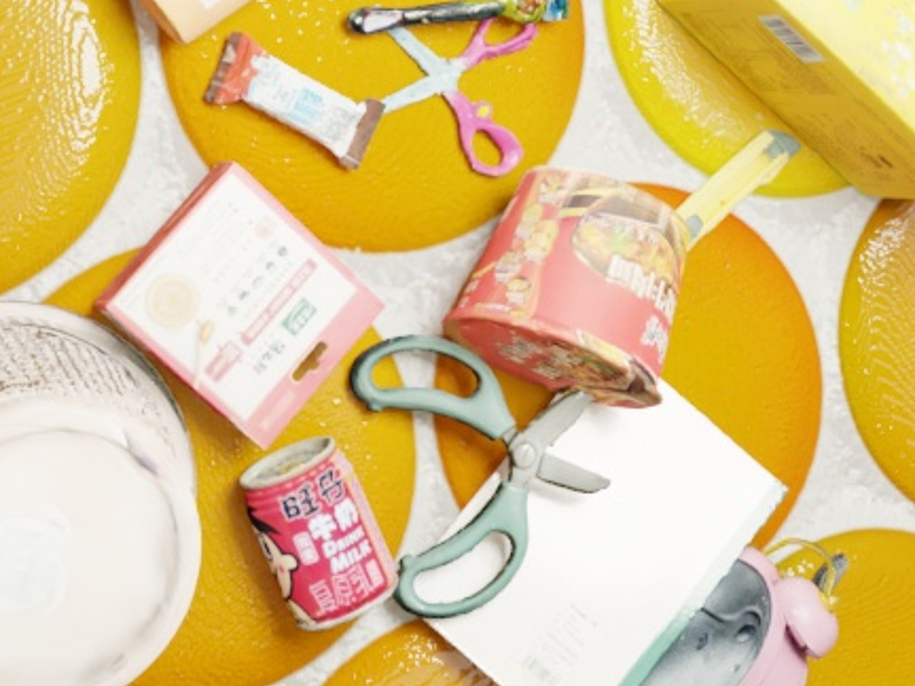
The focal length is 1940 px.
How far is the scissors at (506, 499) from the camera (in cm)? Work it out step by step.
Edge pixels: (404, 335), (465, 614)
Physical span across the view ≈ 17.2 cm
Span in the image = √((465 - 404)² + (614 - 335)²) = 286 px
Depth = focal length · physical span / span in the image = 1940 · 17.2 / 286 = 116.7 cm
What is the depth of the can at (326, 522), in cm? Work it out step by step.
Edge pixels: (280, 448), (356, 617)
Physical span across the view ≈ 10.8 cm
Span in the image = √((356 - 280)² + (617 - 448)²) = 185 px
Depth = focal length · physical span / span in the image = 1940 · 10.8 / 185 = 113.3 cm
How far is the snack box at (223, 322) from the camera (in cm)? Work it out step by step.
Edge pixels: (162, 226), (333, 372)
Physical span across the view ≈ 13.1 cm
Span in the image = √((333 - 162)² + (372 - 226)²) = 225 px
Depth = focal length · physical span / span in the image = 1940 · 13.1 / 225 = 113.0 cm
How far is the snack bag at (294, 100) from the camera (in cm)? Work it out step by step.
Edge pixels: (216, 65), (371, 139)
Physical span across the view ≈ 10.3 cm
Span in the image = √((371 - 216)² + (139 - 65)²) = 172 px
Depth = focal length · physical span / span in the image = 1940 · 10.3 / 172 = 116.2 cm
